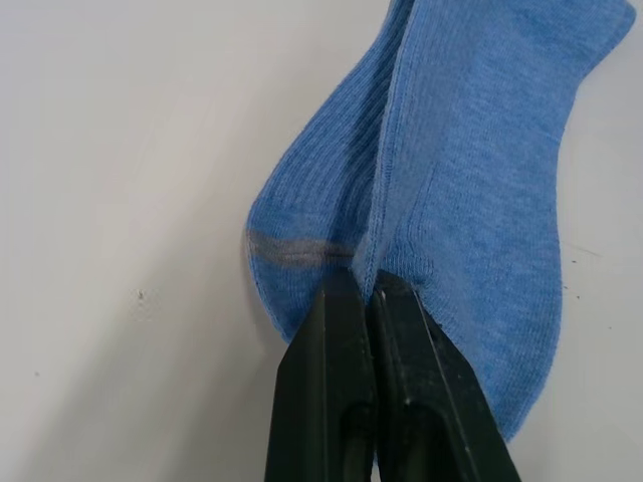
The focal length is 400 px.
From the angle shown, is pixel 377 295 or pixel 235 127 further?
pixel 235 127

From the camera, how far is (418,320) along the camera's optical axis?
0.230ft

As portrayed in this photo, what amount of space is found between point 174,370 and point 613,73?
0.20m

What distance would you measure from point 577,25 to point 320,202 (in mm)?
126

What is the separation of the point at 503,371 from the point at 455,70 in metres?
0.09

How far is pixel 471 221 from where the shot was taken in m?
0.12

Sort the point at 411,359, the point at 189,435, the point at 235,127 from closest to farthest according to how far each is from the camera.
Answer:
the point at 411,359
the point at 189,435
the point at 235,127

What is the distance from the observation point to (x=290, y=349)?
0.07 m

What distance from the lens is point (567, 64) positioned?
0.481 ft

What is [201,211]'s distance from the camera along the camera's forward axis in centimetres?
12.0

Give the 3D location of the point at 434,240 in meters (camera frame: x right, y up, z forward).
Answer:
(0.031, 0.000, 0.109)

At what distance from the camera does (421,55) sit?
118mm

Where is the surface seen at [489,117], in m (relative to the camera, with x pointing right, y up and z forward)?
(0.056, 0.040, 0.130)

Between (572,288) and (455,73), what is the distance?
0.253ft

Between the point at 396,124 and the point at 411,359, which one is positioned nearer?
the point at 411,359

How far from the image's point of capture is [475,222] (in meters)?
0.12

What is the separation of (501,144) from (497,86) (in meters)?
0.02

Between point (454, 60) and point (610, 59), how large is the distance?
3.65 inches

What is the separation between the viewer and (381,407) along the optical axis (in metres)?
0.06

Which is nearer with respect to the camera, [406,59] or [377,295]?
[377,295]

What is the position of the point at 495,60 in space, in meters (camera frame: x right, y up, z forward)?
(0.061, 0.063, 0.138)

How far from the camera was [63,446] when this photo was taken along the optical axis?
0.313ft

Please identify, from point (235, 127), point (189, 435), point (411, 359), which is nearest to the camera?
point (411, 359)
